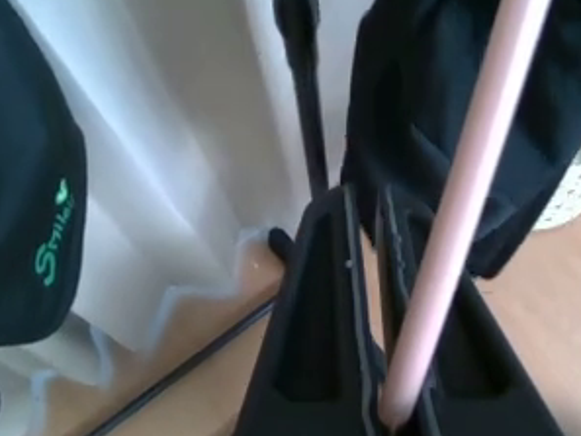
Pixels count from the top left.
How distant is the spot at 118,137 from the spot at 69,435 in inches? 27.8
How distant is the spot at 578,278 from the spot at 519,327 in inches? 6.2
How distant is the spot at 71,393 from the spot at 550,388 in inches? 35.0
